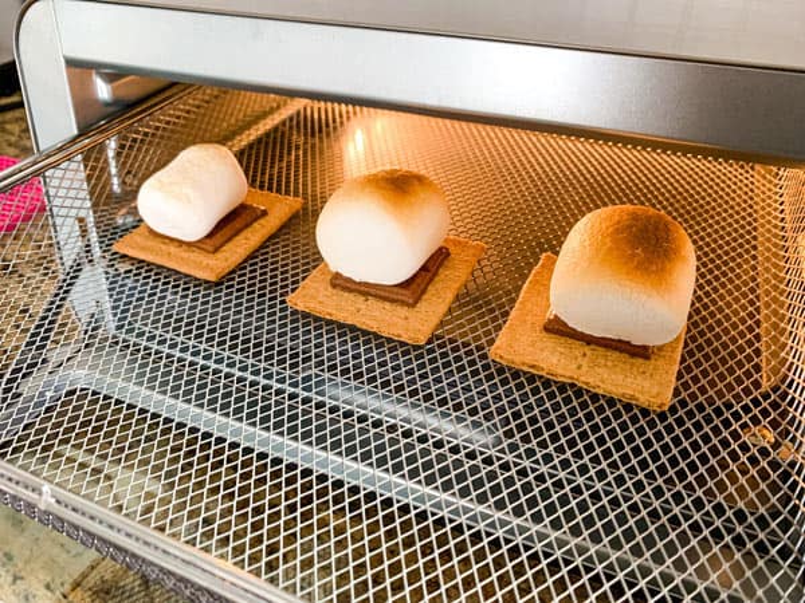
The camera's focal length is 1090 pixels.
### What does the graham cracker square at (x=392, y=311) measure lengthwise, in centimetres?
around 6.9 centimetres

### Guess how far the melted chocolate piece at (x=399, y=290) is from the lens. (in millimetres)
around 429 millimetres

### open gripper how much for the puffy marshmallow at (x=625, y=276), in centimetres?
around 4.9 centimetres

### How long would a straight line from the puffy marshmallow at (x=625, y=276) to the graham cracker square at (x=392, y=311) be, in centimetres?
around 9.2 centimetres

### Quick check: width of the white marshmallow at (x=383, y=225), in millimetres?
around 53 millimetres

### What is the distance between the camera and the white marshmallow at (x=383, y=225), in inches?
around 16.4 inches

